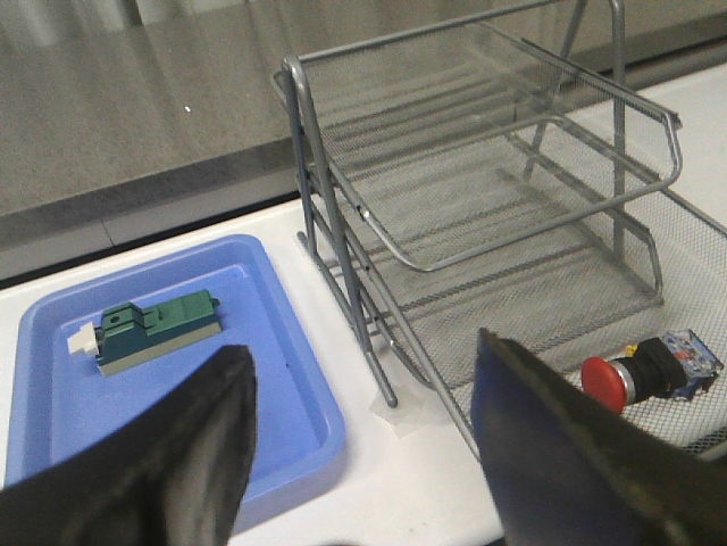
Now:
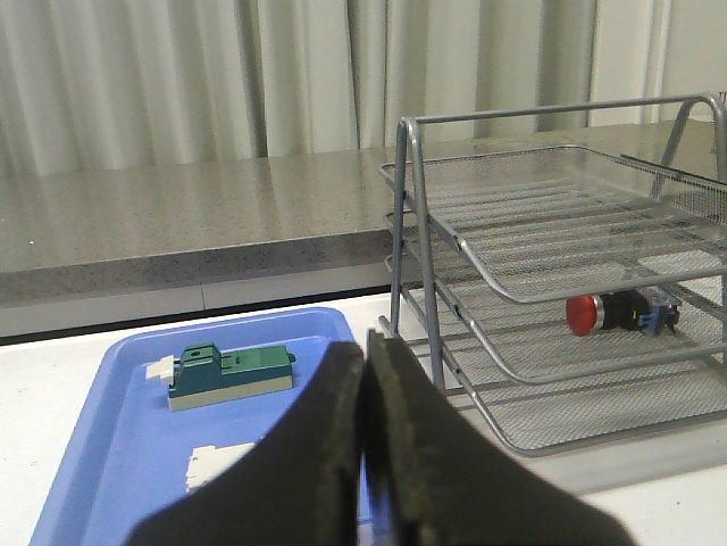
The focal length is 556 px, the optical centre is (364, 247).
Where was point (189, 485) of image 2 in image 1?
hidden
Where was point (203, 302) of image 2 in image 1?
[110, 237]
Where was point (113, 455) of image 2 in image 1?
[57, 434]
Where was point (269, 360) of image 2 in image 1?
[192, 310]
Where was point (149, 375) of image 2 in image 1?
[72, 349]
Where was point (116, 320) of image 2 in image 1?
[21, 271]
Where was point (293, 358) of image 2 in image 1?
[217, 303]
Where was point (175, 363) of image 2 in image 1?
[96, 329]
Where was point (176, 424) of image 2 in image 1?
[113, 389]
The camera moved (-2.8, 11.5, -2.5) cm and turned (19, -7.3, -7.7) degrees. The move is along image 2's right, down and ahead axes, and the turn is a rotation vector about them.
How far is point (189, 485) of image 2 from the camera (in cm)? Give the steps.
In image 1: hidden, so can't triangulate
Depth by eye ~ 40.0 cm
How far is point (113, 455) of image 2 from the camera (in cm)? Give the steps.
In image 1: (57, 434)
Lens distortion: small
Without the rotation = (57, 434) rotated by (-19, 7.3, 7.7) degrees = (64, 604)
Disparity in y = 604 - 455 = 149 px
Pixels from centre = 604 - 247 = 357 px
Depth = (focal length * move down - pixels from centre * move ahead) / disparity = (556 * 11.5 - 357 * (-2.5)) / 149 = (6394 - (-892.5)) / 149 = 7286.5 / 149 = 48.9 cm
